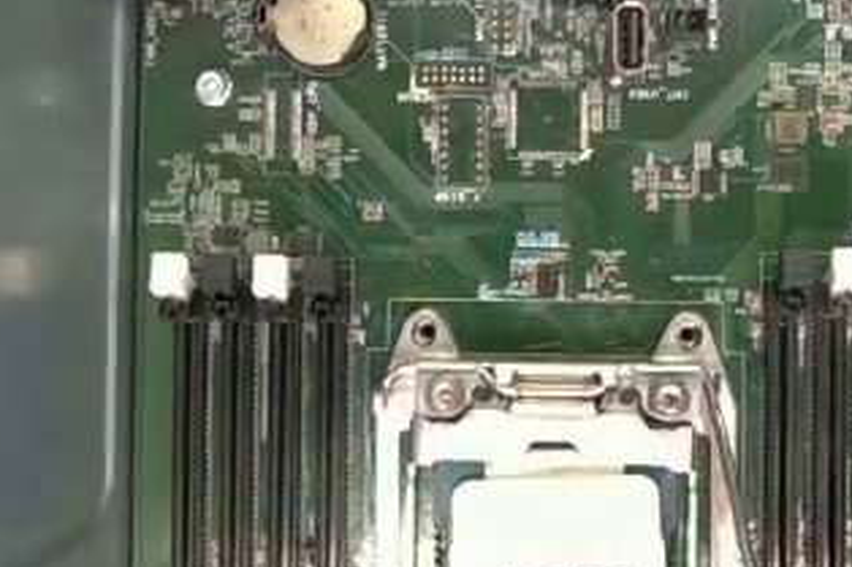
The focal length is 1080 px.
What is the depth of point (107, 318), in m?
0.223
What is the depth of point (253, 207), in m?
0.231
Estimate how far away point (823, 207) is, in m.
0.228
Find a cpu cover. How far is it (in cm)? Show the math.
Pixel: (544, 392)
Endpoints: (372, 514), (744, 522)
Size in the image = √((744 - 372)² + (522 - 514)²) = 372 px
True size ≈ 7.8 cm
Distance = focal length · true size / size in the image = 1080 · 7.8 / 372 = 22.6 cm
